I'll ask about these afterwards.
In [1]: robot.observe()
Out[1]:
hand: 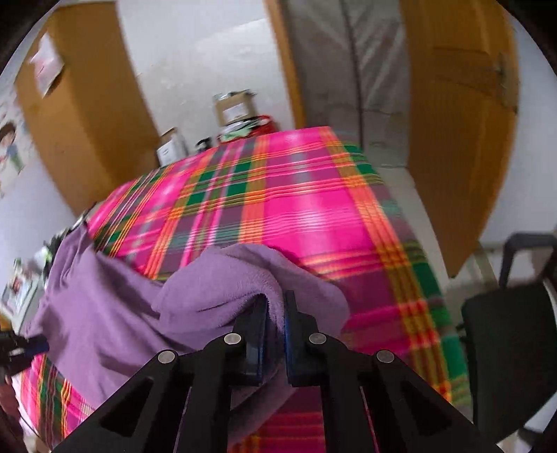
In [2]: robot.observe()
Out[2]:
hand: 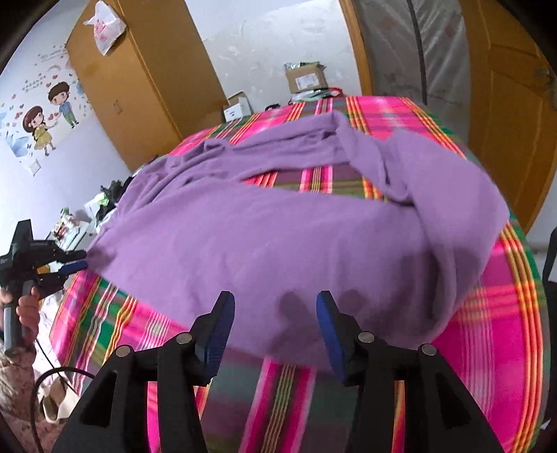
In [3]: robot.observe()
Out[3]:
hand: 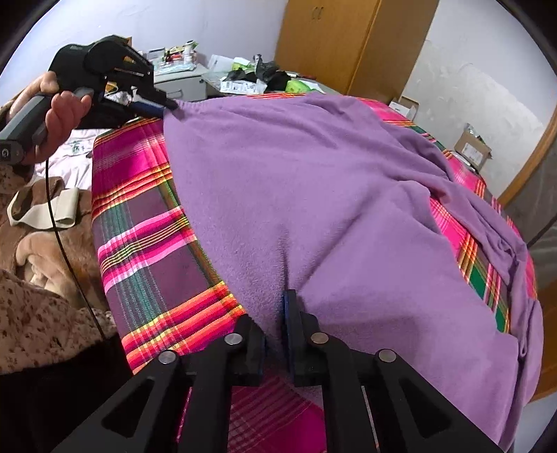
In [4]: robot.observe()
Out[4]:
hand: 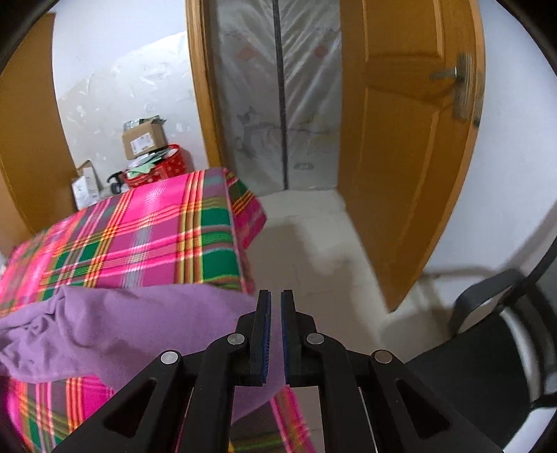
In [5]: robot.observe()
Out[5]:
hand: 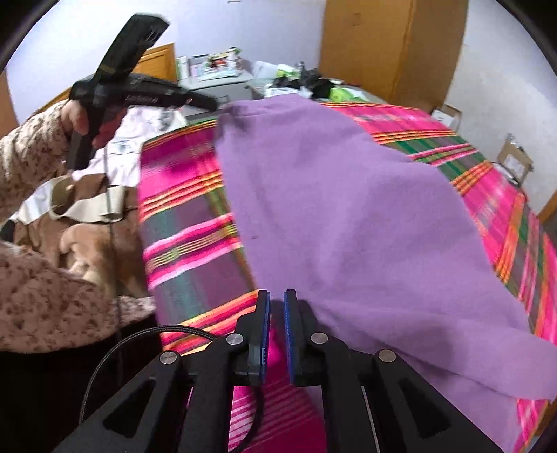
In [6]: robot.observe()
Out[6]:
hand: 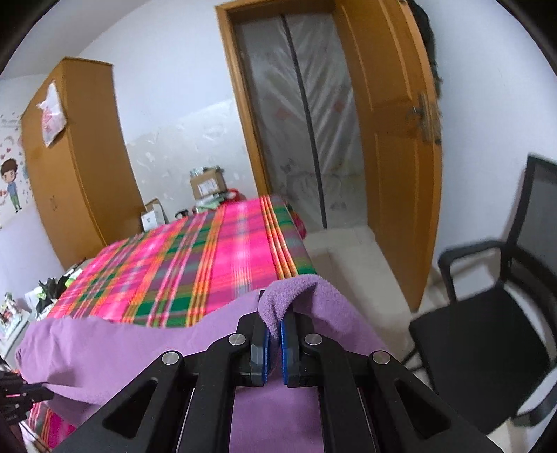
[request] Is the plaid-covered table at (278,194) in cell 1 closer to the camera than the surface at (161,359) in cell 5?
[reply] No.
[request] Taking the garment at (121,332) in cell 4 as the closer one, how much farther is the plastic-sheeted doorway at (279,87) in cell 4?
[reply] 1012 millimeters.
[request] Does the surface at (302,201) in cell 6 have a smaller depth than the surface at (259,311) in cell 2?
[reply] No.
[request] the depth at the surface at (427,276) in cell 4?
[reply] 880 millimeters.
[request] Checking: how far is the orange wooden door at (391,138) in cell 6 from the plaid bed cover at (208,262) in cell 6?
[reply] 1034 millimeters.
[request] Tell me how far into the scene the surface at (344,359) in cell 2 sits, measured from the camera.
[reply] 64 millimeters.
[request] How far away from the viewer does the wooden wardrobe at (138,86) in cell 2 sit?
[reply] 841 millimeters.
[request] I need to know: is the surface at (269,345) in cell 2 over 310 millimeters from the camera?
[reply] No.
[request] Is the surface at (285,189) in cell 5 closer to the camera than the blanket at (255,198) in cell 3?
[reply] No.
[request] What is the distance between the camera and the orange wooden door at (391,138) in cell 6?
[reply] 940 millimeters.
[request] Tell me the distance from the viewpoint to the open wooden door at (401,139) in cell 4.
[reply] 652 millimeters.
